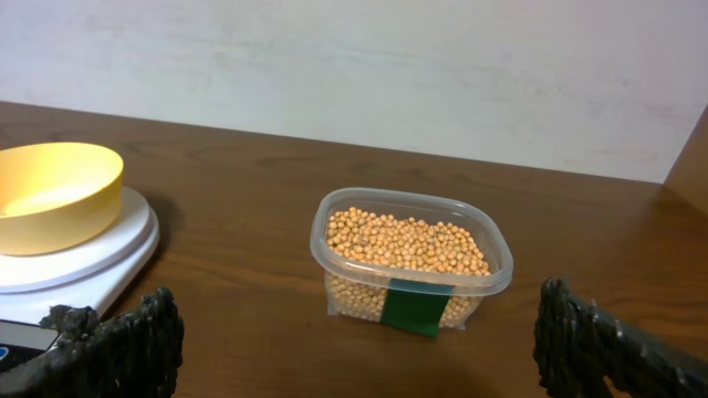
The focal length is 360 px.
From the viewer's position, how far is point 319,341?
0.916 feet

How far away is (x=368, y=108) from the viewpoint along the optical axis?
0.592 m

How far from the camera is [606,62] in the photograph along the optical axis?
553mm

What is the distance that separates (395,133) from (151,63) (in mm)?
405

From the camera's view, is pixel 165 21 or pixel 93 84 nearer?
pixel 165 21

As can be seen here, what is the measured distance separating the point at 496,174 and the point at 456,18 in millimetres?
250

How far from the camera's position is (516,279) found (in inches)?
14.64

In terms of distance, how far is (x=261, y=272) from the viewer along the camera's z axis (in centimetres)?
33.7

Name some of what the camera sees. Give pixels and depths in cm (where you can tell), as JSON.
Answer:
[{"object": "clear plastic tub", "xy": [412, 285]}, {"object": "pale yellow bowl", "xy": [50, 194], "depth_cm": 31.9}, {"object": "white scale", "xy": [90, 260], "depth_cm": 27.6}]

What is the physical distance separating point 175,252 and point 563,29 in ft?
1.980

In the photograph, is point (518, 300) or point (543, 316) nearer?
point (543, 316)

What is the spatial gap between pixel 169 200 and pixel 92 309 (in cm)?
18.7

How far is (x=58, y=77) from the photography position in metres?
0.568

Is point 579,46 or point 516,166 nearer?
point 579,46

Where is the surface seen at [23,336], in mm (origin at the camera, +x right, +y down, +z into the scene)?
(-217, 92, 236)

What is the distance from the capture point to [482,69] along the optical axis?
55.9 cm

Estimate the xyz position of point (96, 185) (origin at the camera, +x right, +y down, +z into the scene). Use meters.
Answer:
(-0.229, -0.011, 0.321)

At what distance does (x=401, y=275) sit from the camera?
253mm
